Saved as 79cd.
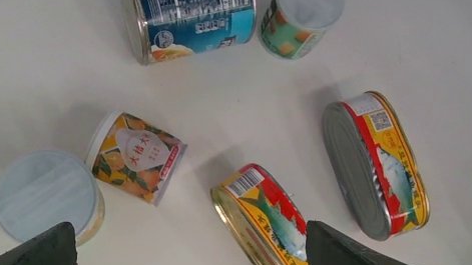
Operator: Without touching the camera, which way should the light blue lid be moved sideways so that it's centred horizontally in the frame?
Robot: right
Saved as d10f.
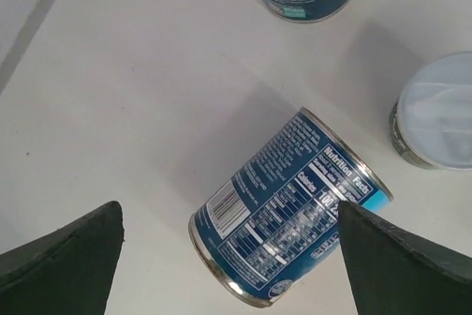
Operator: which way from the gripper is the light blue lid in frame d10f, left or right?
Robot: right
